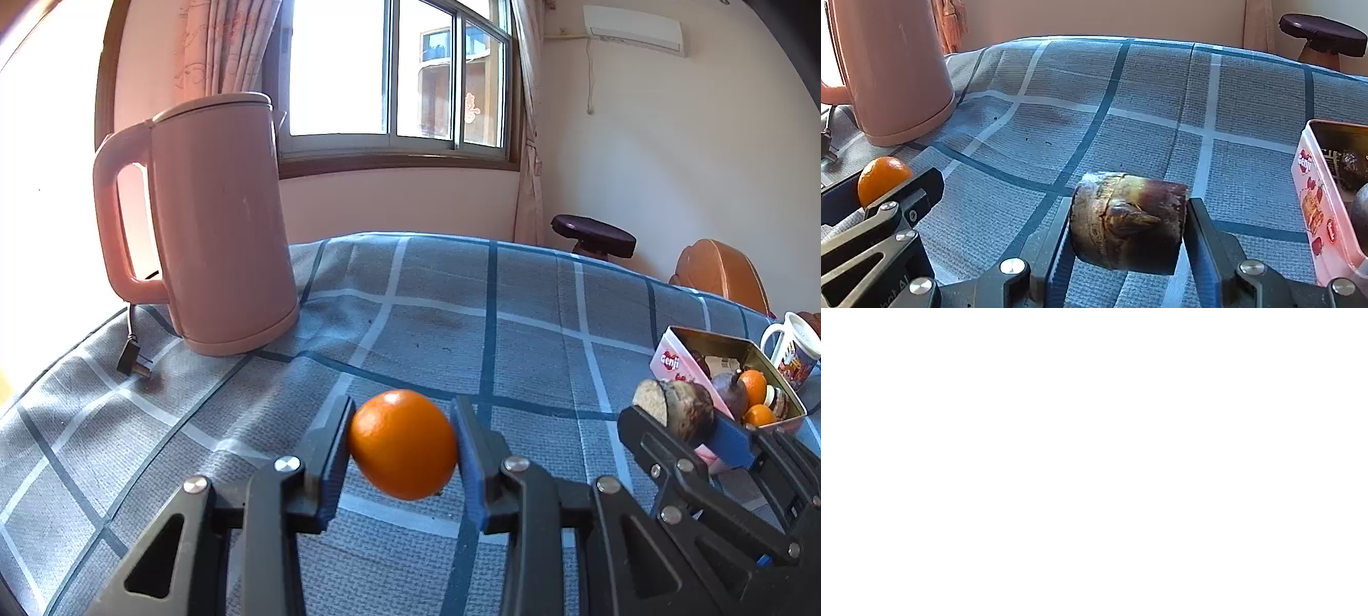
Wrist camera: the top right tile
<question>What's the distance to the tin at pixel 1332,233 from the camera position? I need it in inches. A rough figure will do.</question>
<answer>6</answer>
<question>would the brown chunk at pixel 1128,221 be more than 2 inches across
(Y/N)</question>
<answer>N</answer>
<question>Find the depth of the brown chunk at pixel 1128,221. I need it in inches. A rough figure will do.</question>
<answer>4</answer>
